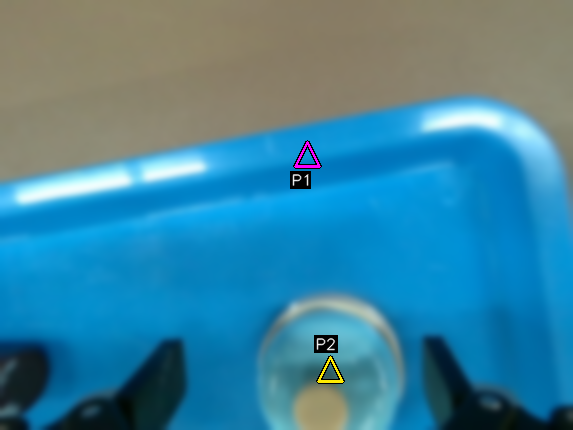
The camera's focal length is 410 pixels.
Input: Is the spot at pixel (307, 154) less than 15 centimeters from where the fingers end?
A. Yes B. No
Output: A. Yes
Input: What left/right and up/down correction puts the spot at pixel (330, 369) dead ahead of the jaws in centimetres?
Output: 1.1 centimeters to the right, 0.4 centimeters down
